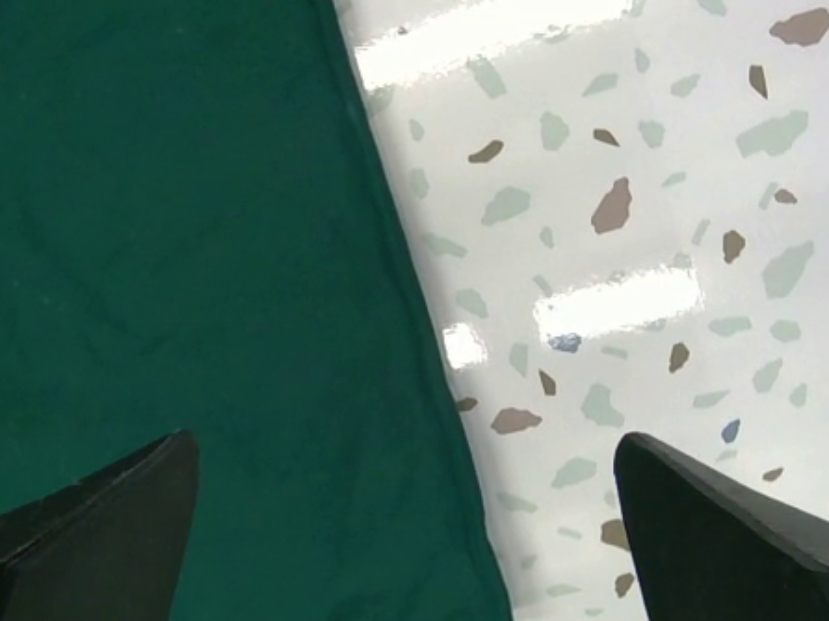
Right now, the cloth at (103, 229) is 21 cm from the gripper tips.
